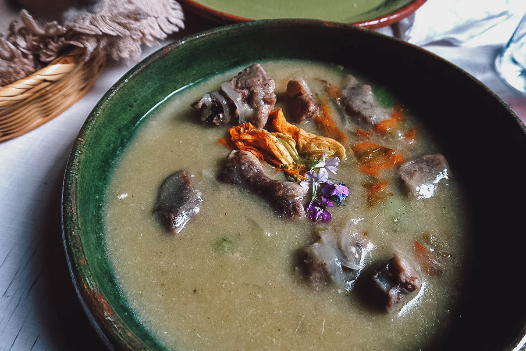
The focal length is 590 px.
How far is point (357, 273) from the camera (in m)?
0.25
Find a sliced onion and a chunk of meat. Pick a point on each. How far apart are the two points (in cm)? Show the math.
Sliced onion: pixel (234, 99), depth ≈ 29.3 cm
Chunk of meat: pixel (262, 184), depth ≈ 27.0 cm
Offset across the image ≈ 4.3 cm
Depth offset = 29.3 - 27.0 = 2.3 cm
Distance = sqrt(offset across the image^2 + depth offset^2) = sqrt(4.3^2 + 2.3^2) = 4.9 cm
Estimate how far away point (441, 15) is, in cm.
36.4
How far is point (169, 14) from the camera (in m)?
0.33
